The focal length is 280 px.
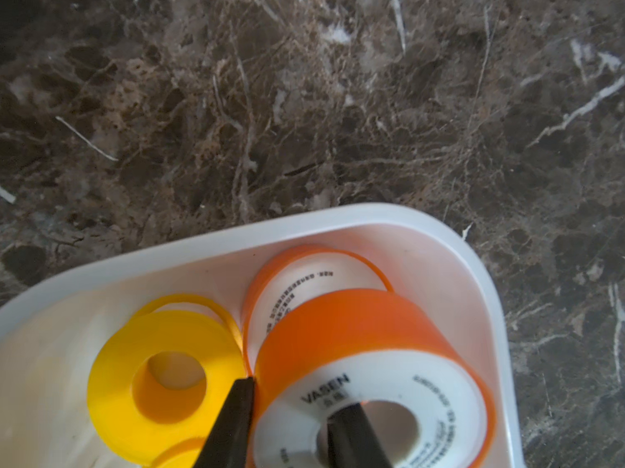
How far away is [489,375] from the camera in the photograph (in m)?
0.103

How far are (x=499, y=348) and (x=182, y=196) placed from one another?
0.449 feet

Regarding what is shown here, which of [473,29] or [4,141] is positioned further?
[473,29]

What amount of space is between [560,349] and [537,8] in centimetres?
20.5

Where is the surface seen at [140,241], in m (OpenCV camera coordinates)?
(-0.079, 0.003, 0.123)

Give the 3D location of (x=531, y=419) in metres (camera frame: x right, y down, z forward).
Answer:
(0.144, 0.115, 0.199)

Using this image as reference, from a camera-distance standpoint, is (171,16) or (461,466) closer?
(461,466)

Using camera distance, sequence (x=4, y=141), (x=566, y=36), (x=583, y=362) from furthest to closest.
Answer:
(x=583, y=362) → (x=566, y=36) → (x=4, y=141)

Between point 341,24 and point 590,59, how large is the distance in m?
0.172

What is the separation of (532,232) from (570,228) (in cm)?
3.2

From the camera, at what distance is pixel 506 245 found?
0.186 metres

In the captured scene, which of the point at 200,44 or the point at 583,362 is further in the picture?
the point at 583,362

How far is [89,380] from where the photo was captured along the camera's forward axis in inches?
3.80

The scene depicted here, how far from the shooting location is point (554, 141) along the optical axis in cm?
19.2

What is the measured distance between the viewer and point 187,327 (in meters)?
0.105

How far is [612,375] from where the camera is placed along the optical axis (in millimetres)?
220

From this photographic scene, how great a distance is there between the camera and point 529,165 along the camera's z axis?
0.188 meters

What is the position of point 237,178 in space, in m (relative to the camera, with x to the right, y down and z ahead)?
(-0.037, -0.026, 0.134)

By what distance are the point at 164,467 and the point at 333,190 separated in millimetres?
134

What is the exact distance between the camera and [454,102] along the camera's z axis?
16.9 cm

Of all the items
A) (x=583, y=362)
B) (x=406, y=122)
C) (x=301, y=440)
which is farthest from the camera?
(x=583, y=362)

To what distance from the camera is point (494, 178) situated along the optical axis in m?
0.180

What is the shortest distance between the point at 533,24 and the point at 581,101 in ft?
0.190
